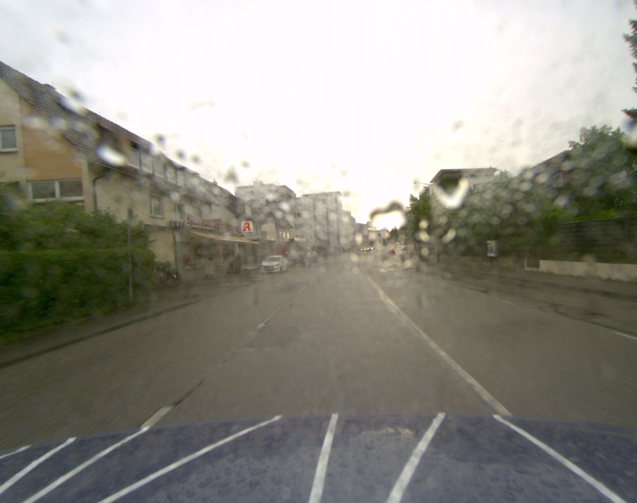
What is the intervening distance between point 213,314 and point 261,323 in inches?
89.2

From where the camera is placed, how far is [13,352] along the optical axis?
6231 millimetres

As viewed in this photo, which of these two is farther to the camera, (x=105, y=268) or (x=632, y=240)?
(x=632, y=240)

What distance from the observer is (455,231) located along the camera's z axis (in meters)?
25.9

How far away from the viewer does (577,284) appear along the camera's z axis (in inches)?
449

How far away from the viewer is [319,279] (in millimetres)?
19971

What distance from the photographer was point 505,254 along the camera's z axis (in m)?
19.1

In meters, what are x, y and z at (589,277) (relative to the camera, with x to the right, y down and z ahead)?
(11.02, 1.05, 12.16)

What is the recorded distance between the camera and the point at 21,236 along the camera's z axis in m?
7.37

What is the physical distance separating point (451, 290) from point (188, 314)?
31.4ft

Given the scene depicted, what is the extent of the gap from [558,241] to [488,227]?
460 centimetres

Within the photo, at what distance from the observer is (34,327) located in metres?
7.11

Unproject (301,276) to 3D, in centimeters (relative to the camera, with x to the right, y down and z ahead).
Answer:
(-110, 182, 2252)

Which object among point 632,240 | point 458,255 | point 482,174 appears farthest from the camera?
point 482,174

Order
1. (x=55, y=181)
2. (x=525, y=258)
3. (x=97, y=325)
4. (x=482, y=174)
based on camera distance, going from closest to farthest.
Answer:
(x=97, y=325) < (x=55, y=181) < (x=525, y=258) < (x=482, y=174)

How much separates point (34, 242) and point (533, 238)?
2249 cm

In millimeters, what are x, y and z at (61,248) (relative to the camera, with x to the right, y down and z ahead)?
(-6929, -61, 8979)

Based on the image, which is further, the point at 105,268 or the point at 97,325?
the point at 105,268

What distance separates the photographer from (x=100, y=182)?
1602 cm

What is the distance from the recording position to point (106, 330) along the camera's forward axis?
24.6 ft

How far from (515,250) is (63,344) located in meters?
20.5

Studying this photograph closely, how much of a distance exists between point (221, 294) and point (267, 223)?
128 feet

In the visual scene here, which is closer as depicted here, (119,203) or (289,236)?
(119,203)
